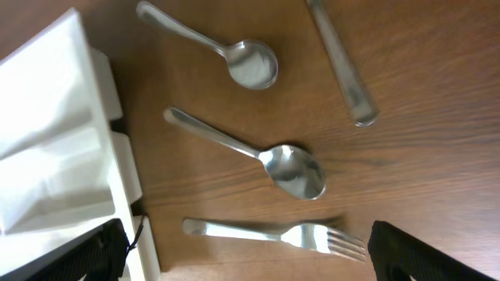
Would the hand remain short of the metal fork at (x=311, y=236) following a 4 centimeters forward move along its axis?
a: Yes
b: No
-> a
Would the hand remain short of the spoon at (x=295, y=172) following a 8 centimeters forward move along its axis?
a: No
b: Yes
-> b
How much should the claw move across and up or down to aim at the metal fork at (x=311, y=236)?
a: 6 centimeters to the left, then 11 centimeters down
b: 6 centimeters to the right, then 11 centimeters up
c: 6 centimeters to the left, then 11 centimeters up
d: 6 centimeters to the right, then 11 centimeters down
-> d
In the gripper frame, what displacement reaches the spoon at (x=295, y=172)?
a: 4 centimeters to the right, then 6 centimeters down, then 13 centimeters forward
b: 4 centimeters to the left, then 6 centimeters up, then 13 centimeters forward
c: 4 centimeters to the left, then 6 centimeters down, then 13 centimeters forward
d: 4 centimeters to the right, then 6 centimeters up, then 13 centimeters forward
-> a
